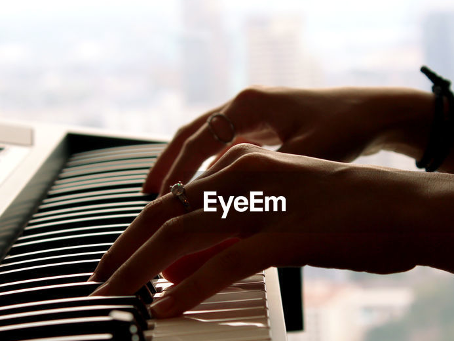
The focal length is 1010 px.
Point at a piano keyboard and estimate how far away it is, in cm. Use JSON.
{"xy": [77, 317], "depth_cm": 44.0}
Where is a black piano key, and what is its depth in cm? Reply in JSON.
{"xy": [31, 331], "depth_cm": 43.2}
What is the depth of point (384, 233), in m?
0.45
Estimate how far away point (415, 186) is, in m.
0.45
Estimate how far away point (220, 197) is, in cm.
46.3
